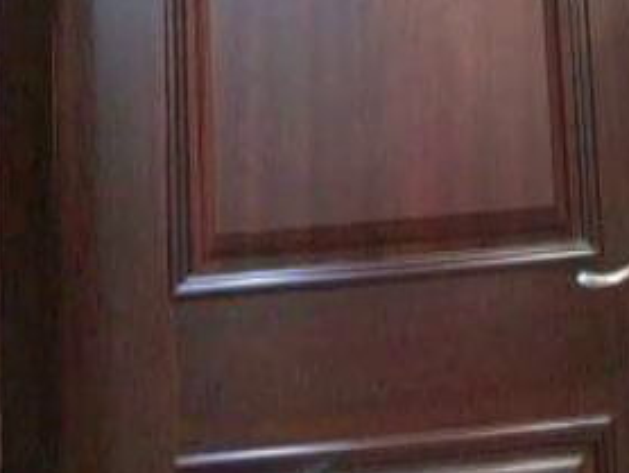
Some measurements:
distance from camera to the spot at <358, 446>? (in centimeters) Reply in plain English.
The estimated depth of the spot at <358, 446> from the camera is 74.7 cm.

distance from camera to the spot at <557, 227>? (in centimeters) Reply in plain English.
The estimated depth of the spot at <557, 227> from the camera is 73.0 cm.

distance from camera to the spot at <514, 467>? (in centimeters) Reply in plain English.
The estimated depth of the spot at <514, 467> from the camera is 71.7 cm.

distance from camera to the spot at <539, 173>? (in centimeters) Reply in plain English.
The estimated depth of the spot at <539, 173> from the camera is 73.9 cm.

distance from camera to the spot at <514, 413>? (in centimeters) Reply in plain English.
The estimated depth of the spot at <514, 413> from the camera is 72.1 cm.

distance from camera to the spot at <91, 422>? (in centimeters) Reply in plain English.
The estimated depth of the spot at <91, 422> from the camera is 79.5 cm.

